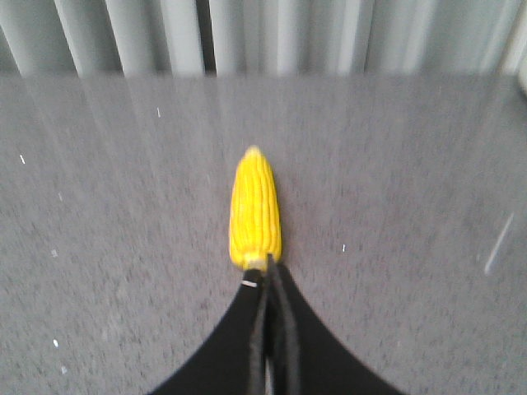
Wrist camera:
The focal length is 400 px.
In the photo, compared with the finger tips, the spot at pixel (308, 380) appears lower.
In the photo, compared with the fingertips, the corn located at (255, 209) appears higher.
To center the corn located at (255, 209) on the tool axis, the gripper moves 1.0 centimeters left and 9.0 centimeters down.
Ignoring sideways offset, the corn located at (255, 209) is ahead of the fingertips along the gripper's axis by 27.1 centimeters.
